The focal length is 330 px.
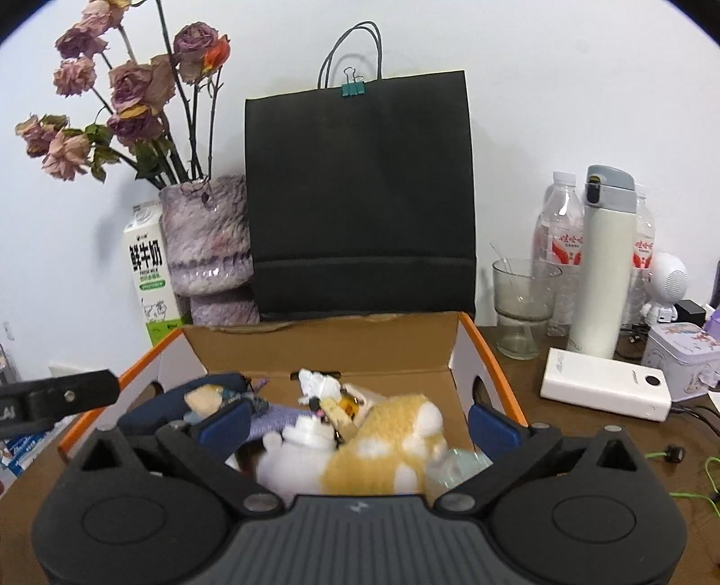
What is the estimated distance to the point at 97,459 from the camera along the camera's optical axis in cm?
6.1

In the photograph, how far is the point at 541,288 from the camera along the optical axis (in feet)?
1.081

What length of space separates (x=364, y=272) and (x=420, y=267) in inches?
2.44

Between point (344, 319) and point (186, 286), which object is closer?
point (344, 319)

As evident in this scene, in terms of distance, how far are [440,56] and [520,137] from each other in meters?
0.156

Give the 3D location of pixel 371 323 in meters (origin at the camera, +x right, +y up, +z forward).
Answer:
(0.010, 0.001, 0.346)

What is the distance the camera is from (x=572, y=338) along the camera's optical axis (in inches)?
13.36

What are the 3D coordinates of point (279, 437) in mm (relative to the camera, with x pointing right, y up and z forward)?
(-57, -80, 222)

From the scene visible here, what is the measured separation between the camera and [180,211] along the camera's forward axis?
0.351 m

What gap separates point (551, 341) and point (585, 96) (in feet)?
1.206

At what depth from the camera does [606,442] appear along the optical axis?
0.068 meters

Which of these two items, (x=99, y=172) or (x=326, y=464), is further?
(x=99, y=172)

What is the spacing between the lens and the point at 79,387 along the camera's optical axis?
116 millimetres

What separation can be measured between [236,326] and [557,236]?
1.340 feet

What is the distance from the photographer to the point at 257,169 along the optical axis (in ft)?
1.106

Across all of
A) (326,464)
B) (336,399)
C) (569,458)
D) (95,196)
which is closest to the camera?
(569,458)

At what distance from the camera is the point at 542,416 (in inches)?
10.97

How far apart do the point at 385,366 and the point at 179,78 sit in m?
0.404

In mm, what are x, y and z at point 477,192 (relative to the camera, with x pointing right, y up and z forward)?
(158, 178, 409)

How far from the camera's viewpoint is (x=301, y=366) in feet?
1.232

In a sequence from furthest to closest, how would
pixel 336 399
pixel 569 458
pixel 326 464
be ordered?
pixel 336 399
pixel 326 464
pixel 569 458

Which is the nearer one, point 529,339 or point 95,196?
point 529,339
